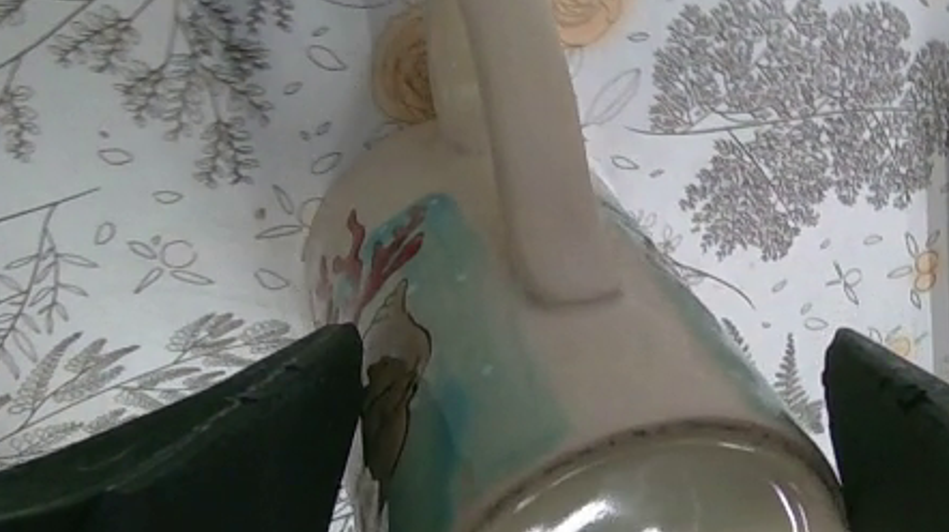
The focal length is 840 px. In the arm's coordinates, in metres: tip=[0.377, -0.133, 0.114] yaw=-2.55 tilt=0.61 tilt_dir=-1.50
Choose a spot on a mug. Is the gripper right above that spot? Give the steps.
Mug: pixel (602, 515)
Spot straight below the gripper: (587, 343)
Offset right in the image: about -0.012 m
Offset up in the image: about -0.004 m
Image right, in the arm's axes = (cos(yaw), sin(yaw)) = (cos(-2.55), sin(-2.55)) = (-0.830, -0.558)
Image up, in the arm's axes = (-sin(yaw), cos(yaw)) = (0.558, -0.830)
Move = offset right * image right + offset up * image up = -0.012 * (-0.830, -0.558) + (-0.004) * (0.558, -0.830) = (0.008, 0.010) m
Goal = tip + move = (0.377, -0.133) + (0.008, 0.010) = (0.385, -0.123) m
Length of the move = sqrt(0.008^2 + 0.010^2) = 0.013 m
Lined up (within 0.02 m)? 0.013 < 0.02, so yes
